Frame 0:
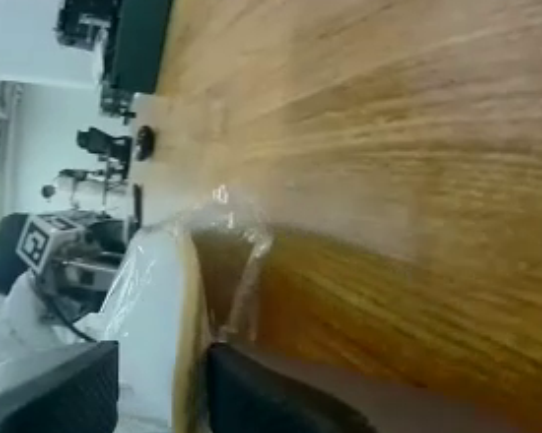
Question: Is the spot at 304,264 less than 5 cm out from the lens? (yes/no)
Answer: No

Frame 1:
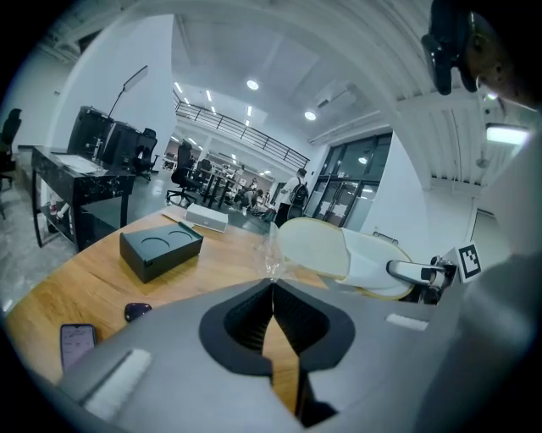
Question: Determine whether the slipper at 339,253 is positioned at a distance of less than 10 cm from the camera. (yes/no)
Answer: No

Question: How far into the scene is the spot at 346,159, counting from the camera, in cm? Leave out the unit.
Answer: 465.5

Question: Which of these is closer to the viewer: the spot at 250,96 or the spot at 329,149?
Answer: spot at 250,96

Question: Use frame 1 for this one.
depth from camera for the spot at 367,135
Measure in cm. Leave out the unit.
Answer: 370.1

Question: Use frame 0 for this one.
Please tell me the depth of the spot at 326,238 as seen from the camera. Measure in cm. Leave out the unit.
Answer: 11.6

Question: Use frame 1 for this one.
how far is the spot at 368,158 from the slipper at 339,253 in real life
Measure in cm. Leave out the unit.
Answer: 525.3

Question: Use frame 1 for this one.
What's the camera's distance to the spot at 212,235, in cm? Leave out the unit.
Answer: 67.2

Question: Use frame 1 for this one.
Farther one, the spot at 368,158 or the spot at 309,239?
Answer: spot at 368,158

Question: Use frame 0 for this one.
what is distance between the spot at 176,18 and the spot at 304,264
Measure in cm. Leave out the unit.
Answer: 41.3

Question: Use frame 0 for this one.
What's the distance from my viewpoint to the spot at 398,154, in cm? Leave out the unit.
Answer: 9.2

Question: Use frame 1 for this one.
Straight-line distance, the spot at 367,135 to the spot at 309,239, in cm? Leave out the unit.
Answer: 588.1

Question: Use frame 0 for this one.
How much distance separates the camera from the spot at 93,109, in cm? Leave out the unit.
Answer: 421.1

